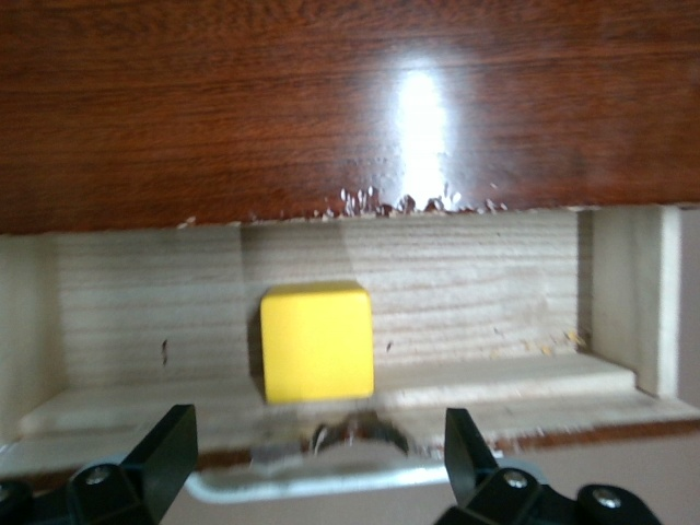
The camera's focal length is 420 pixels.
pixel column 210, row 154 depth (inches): 5.5
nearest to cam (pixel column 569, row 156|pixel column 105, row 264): pixel column 569, row 156
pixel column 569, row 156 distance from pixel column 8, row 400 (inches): 9.9
